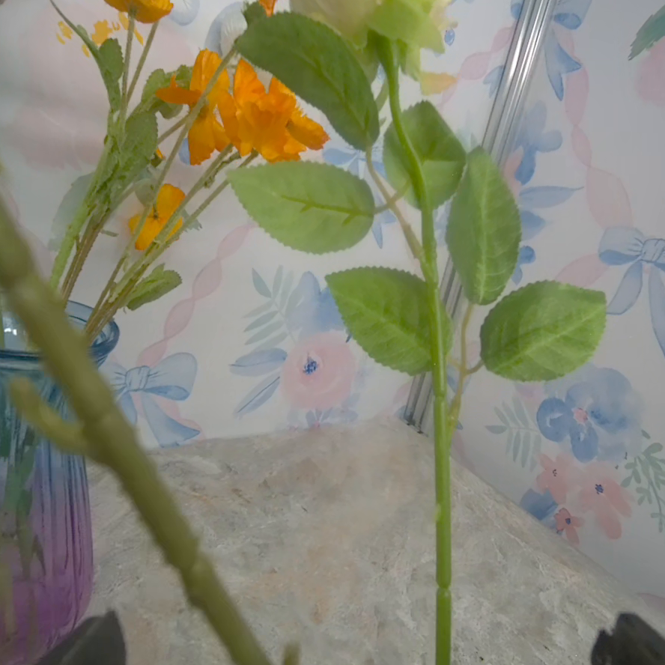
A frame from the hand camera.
Query: gripper aperture needed for the broad leaf seen at (541, 333)? Tell me briefly.
Result: In reality, the broad leaf seen at (541, 333) is 1.6 in wide.
